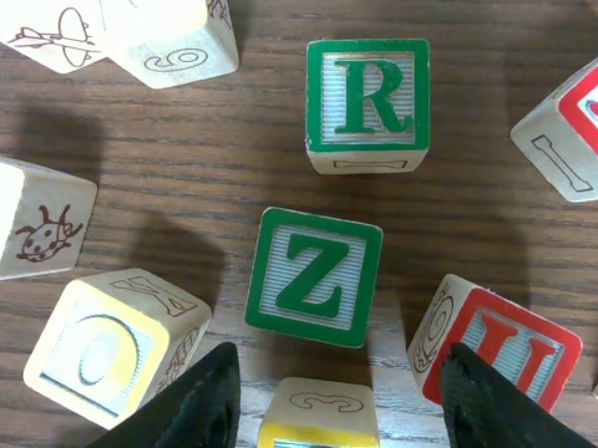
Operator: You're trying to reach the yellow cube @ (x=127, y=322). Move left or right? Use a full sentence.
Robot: Relative to my fingers, the yellow cube @ (x=127, y=322) is on my left.
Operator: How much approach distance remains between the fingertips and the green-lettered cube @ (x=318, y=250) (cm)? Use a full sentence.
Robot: Moving straight along its axis, the tool tip reaches the level of the green-lettered cube @ (x=318, y=250) after 1.3 cm.
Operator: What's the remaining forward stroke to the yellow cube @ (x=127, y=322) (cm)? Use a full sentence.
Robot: To be level with the yellow cube @ (x=127, y=322), the gripper must still advance 0.6 cm.
